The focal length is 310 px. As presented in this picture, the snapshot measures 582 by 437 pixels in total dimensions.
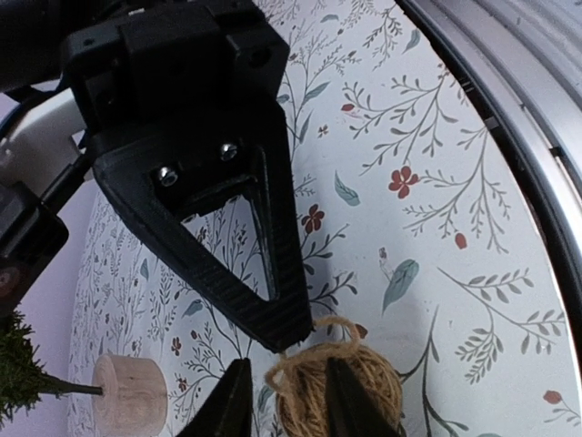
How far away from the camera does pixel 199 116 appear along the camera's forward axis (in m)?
0.094

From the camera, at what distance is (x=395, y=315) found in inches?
5.67

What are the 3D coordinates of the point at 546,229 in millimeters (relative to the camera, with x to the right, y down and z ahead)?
(123, 7, 112)

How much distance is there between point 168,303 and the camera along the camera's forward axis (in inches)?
10.87

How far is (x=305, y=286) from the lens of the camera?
0.317ft

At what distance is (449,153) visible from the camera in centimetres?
15.4

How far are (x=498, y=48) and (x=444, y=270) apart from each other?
0.481 ft

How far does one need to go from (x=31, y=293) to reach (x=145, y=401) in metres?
0.472

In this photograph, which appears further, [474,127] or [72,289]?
[72,289]

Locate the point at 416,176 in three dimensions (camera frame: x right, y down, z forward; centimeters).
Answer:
(7.2, -2.1, 16.3)

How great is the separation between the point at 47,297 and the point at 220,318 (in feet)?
1.736

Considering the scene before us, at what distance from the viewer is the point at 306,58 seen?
27.5cm

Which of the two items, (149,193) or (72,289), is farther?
(72,289)

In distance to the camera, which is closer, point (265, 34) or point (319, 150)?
point (265, 34)

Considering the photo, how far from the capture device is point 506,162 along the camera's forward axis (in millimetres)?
131

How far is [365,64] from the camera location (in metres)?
0.221

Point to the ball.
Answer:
(377, 382)

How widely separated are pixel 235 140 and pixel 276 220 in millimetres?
29
